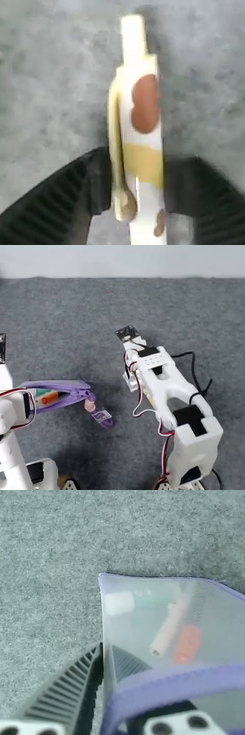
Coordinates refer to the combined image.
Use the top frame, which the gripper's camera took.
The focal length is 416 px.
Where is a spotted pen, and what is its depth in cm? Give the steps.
Position in the image: (141, 107)
Edges: (113, 166), (161, 164)
Apparent size = √((161 − 113)² + (166 − 164)²) = 48 px
Actual size ≈ 1.4 cm
Depth = focal length × actual size ÷ apparent size = 416 × 1.4 ÷ 48 = 12.1 cm
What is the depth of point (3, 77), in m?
0.12
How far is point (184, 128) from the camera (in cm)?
12.2
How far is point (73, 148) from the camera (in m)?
0.12
